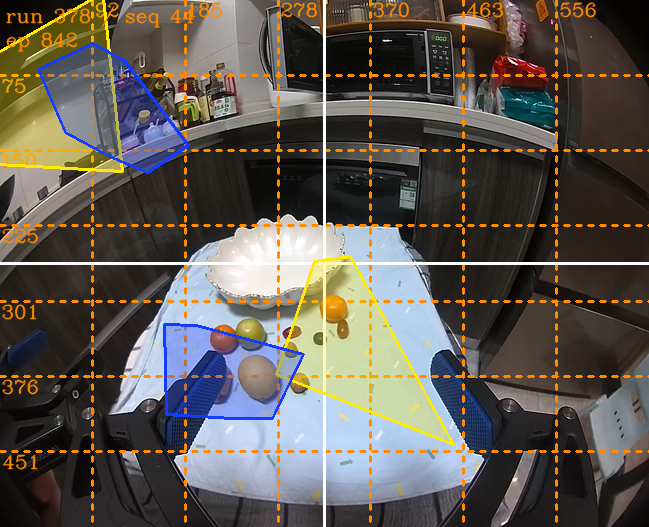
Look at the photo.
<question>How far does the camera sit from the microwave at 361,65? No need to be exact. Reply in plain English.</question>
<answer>From where the picture was taken, the microwave at 361,65 is about 60 centimetres away.</answer>
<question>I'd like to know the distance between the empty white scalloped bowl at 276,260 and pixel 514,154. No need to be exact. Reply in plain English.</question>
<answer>A straight line from the empty white scalloped bowl at 276,260 to pixel 514,154 would be 62 centimetres long.</answer>
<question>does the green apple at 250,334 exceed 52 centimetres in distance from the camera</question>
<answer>No</answer>
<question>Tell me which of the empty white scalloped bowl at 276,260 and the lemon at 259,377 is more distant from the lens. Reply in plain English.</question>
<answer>Between the empty white scalloped bowl at 276,260 and the lemon at 259,377, the more distant from the lens is the empty white scalloped bowl.</answer>
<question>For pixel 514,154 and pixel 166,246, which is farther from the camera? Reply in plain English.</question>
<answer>Of pixel 514,154 and pixel 166,246, the camera is farther from pixel 166,246.</answer>
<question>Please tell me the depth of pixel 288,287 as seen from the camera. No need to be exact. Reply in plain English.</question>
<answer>The depth of pixel 288,287 is 48 centimetres.</answer>
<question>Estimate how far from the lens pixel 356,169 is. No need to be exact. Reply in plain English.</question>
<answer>In camera coordinates, pixel 356,169 has a depth of 63 centimetres.</answer>
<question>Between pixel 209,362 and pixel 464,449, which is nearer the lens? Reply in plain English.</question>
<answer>Weighing pixel 464,449 against pixel 209,362 for camera distance, the nearer is pixel 209,362.</answer>
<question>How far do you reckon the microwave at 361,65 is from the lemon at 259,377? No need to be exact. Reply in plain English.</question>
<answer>A straight line from the microwave at 361,65 to the lemon at 259,377 would be 92 centimetres long.</answer>
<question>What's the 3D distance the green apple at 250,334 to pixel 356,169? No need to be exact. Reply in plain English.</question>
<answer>Straight-line distance, the green apple at 250,334 to pixel 356,169: 51 centimetres.</answer>
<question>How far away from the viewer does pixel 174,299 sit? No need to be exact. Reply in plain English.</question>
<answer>Measured from the camera, pixel 174,299 is 47 centimetres away.</answer>
